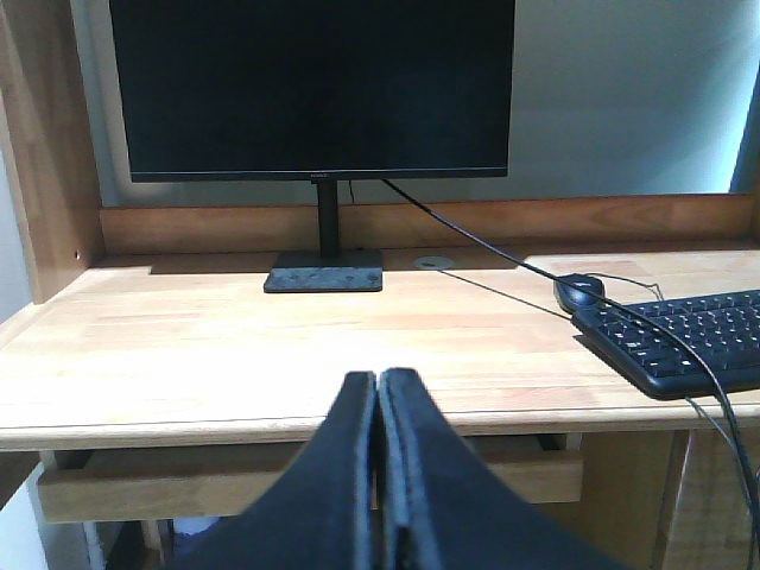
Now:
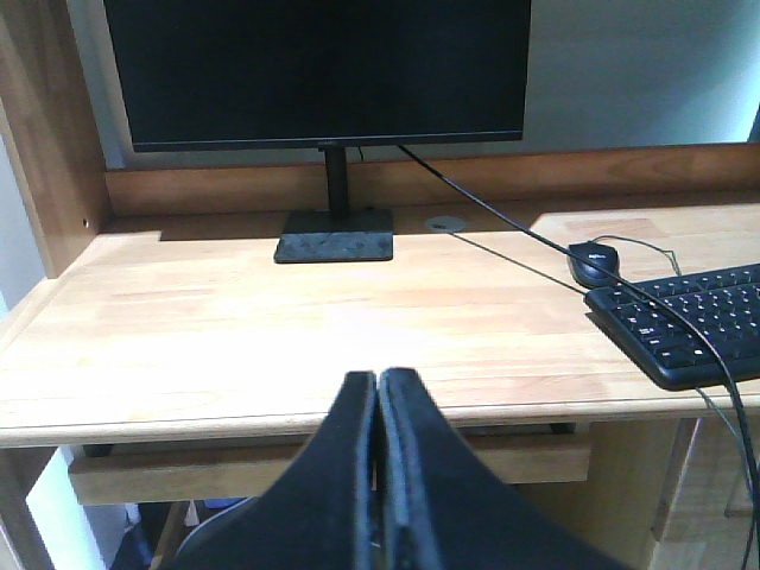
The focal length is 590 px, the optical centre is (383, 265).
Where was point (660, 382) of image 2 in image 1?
[649, 391]
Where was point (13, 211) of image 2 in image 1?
[6, 236]
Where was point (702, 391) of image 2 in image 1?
[692, 400]
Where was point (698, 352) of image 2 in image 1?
[686, 362]
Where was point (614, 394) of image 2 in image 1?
[604, 403]
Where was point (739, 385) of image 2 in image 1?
[729, 395]
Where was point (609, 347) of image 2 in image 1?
[598, 363]
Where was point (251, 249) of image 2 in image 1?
[241, 282]
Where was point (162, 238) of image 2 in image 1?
[152, 271]
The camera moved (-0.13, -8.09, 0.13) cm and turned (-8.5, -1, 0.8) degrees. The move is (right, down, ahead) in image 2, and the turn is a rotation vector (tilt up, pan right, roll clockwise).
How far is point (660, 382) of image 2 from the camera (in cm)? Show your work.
Match in image 1: (649, 391)
Lens distortion: small
Without the rotation = (649, 391) rotated by (8.5, 1, -0.8) degrees = (657, 299)
Shift in y = 299 − 382 = -83 px
Pixels from centre = 299 − 265 = 34 px
Depth = (focal length × move down − pixels from centre × move ahead) / shift = (590 × (-8.09) − 34 × 0.13) / (-83) = (-4773.1 − 4.42) / (-83) = -4777.52 / (-83) = 57.6 cm
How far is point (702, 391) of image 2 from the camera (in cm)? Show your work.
Match in image 1: (692, 400)
Lens distortion: small
Without the rotation = (692, 400) rotated by (8.5, 1, -0.8) degrees = (700, 307)
Shift in y = 307 − 391 = -84 px
Pixels from centre = 307 − 265 = 42 px
Depth = (focal length × move down − pixels from centre × move ahead) / shift = (590 × (-8.09) − 42 × 0.13) / (-84) = (-4773.1 − 5.46) / (-84) = -4778.56 / (-84) = 56.9 cm
